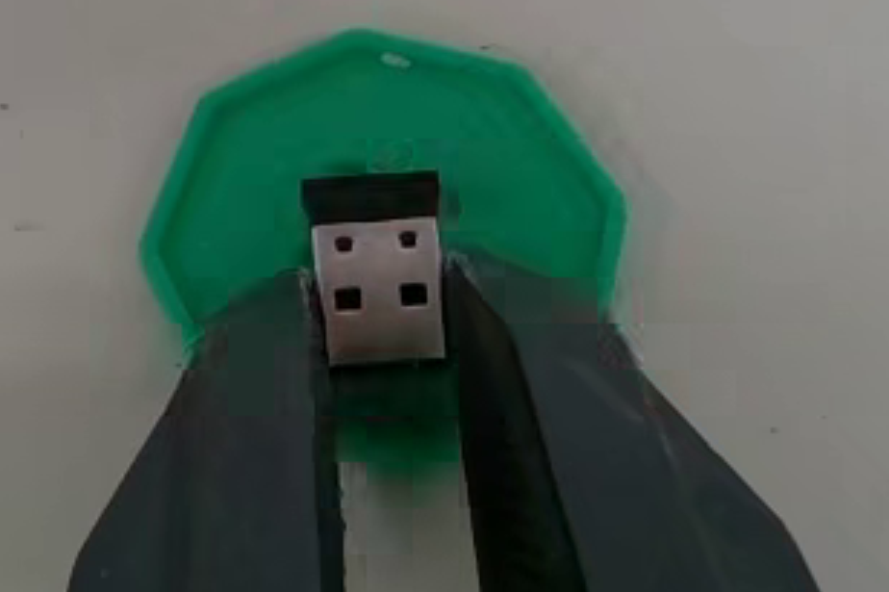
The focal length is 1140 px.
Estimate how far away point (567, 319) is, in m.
0.080
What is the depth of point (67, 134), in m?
0.126
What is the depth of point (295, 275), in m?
0.095
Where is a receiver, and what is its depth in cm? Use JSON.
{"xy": [385, 290], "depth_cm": 10.1}
